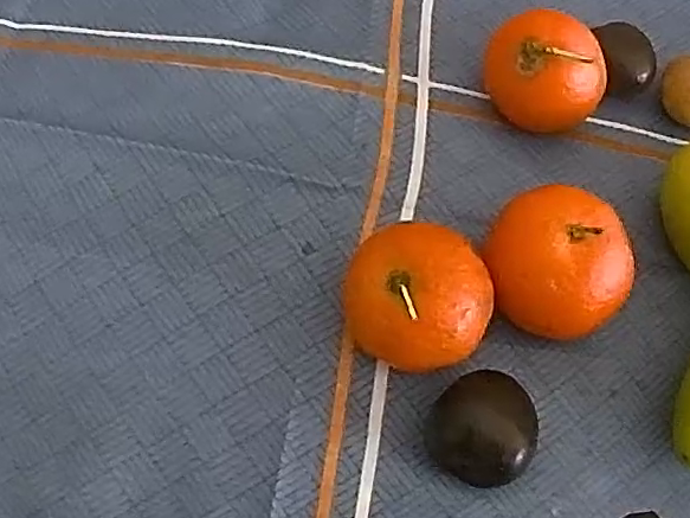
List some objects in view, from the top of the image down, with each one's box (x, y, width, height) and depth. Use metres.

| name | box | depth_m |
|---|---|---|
| black round fruit | [594, 21, 64, 76] | 0.199 |
| black round fruit | [425, 370, 114, 118] | 0.165 |

